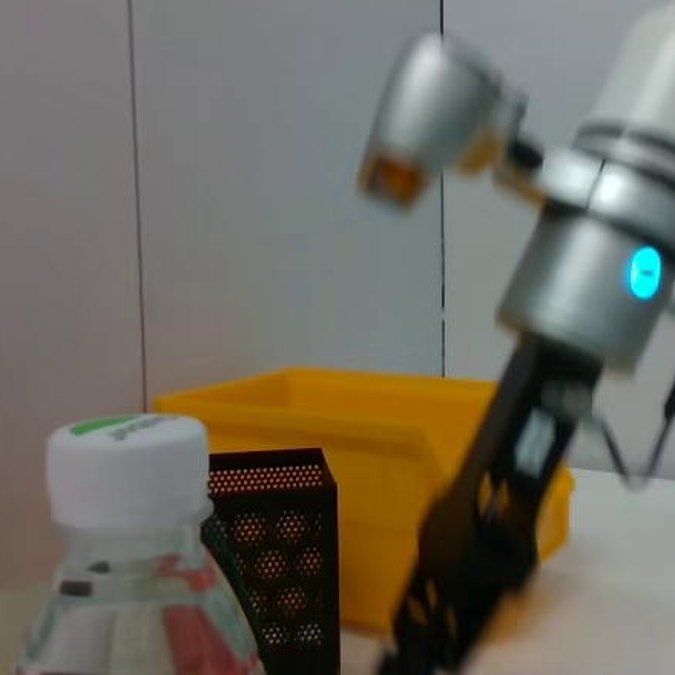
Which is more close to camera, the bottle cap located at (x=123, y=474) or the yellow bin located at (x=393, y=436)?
The bottle cap
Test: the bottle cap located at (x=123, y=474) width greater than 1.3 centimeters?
Yes
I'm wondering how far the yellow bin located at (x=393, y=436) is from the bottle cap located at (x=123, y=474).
30.4 centimeters
